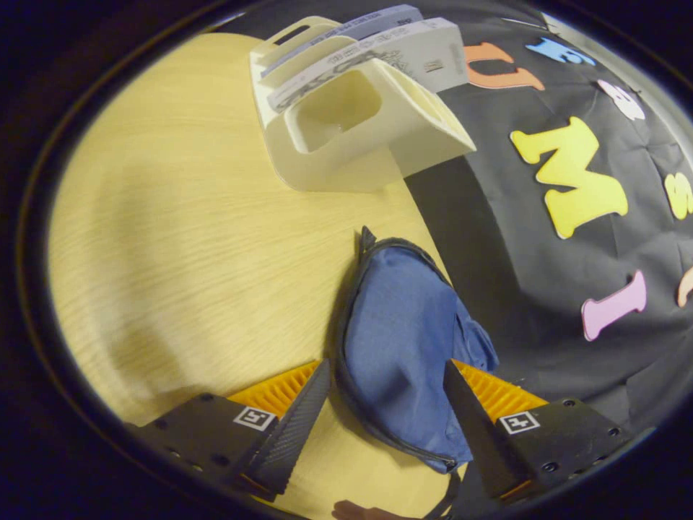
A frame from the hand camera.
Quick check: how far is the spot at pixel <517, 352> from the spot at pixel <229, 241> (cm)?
Around 81 cm, point to point.
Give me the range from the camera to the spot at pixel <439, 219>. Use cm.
I'd estimate 58 cm.
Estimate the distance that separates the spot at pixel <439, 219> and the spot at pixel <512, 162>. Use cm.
Approximately 29 cm.
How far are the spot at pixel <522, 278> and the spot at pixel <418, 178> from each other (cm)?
It's about 43 cm.
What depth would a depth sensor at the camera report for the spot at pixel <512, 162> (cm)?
44 cm or so.
